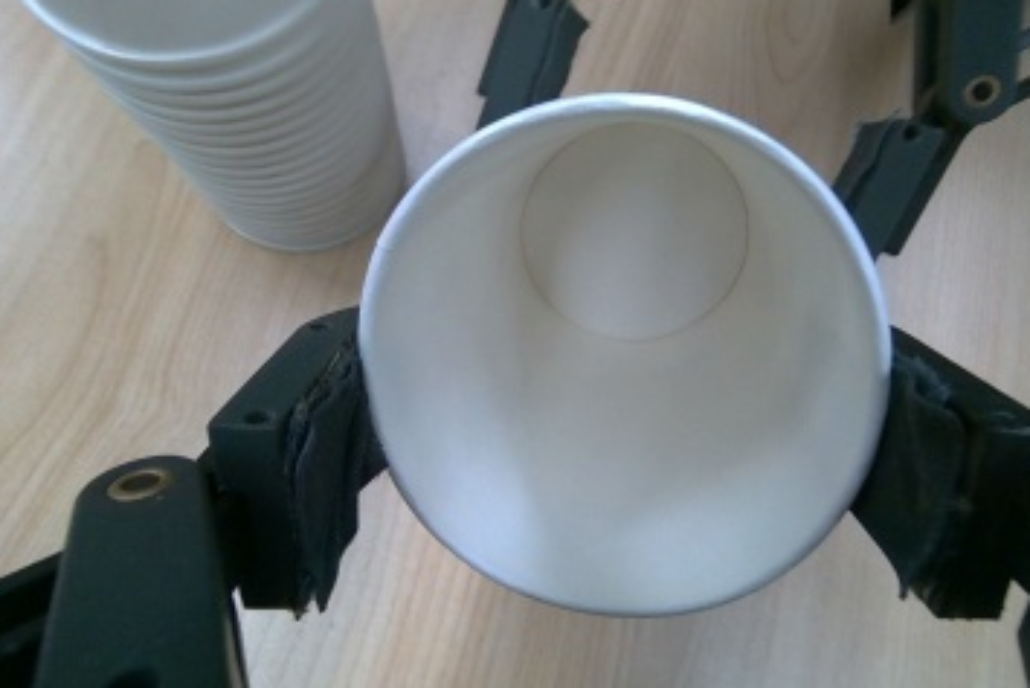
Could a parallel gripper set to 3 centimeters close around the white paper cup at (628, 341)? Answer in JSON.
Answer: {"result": false}
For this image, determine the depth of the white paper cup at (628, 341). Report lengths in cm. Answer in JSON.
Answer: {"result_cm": 15.8}
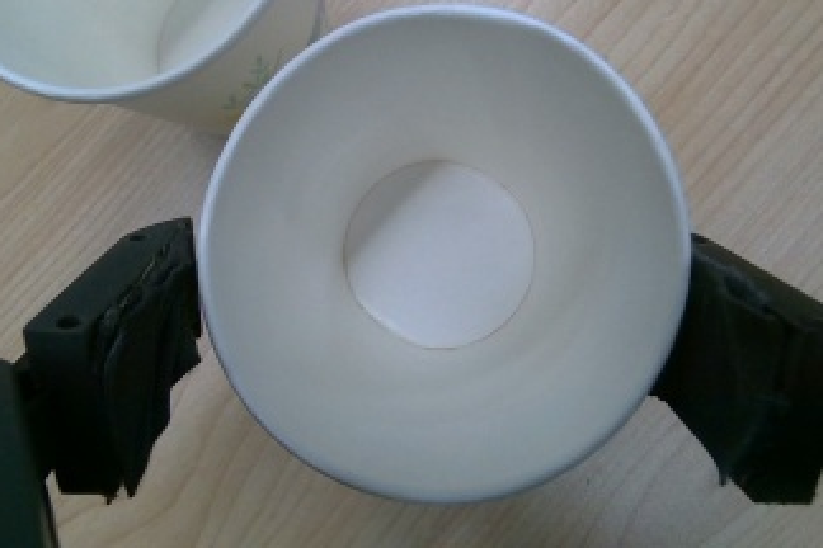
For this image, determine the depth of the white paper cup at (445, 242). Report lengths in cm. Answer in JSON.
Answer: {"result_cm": 14.0}
